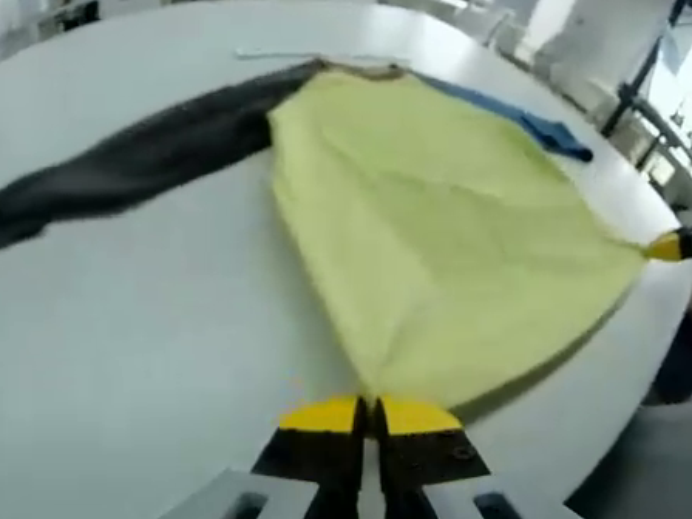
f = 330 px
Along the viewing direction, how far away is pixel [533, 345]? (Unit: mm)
About 177 mm.
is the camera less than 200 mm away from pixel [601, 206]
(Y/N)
N.
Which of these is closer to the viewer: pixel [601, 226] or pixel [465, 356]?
Pixel [465, 356].
